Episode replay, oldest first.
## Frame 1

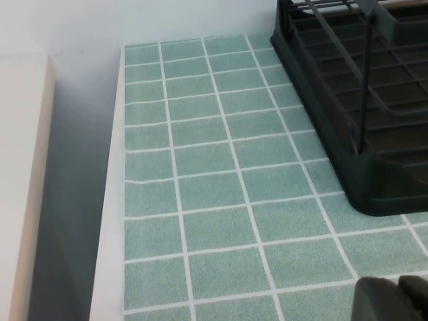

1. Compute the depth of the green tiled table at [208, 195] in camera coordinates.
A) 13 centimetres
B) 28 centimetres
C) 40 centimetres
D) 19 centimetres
C) 40 centimetres
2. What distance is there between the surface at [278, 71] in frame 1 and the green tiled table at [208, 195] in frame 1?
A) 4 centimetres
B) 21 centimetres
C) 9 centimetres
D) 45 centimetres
B) 21 centimetres
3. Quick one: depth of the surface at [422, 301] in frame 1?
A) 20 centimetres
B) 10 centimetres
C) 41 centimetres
B) 10 centimetres
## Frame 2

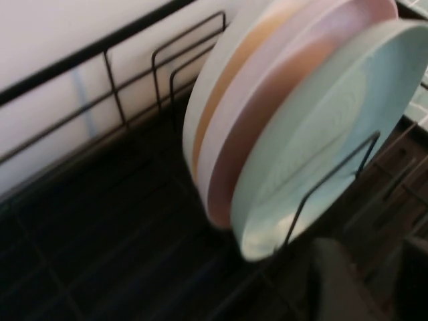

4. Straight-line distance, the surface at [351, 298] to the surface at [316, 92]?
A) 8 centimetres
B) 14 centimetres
B) 14 centimetres
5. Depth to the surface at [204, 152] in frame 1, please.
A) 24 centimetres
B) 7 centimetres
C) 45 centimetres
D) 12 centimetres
C) 45 centimetres
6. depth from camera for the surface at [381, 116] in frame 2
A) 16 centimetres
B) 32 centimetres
B) 32 centimetres
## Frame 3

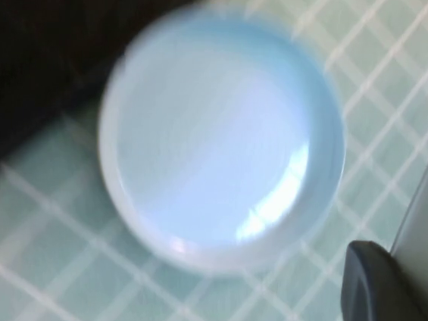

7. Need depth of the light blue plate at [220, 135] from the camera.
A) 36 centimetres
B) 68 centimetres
A) 36 centimetres
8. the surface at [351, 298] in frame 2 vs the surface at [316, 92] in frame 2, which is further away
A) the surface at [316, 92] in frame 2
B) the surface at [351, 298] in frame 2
A) the surface at [316, 92] in frame 2
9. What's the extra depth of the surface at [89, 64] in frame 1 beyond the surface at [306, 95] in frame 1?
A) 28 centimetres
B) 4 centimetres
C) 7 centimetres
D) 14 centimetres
D) 14 centimetres
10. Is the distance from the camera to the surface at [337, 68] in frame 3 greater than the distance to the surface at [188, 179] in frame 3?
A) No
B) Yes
B) Yes
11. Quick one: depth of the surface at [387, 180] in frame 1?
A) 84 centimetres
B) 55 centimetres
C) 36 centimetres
C) 36 centimetres
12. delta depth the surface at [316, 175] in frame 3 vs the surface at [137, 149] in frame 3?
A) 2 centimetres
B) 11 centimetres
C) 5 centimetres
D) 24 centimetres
C) 5 centimetres
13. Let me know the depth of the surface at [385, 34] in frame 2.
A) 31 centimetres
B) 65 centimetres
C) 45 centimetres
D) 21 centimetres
D) 21 centimetres
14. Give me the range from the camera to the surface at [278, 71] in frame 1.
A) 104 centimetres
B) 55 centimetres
B) 55 centimetres
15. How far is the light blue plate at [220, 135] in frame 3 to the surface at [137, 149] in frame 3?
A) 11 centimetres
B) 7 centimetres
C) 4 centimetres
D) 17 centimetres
B) 7 centimetres
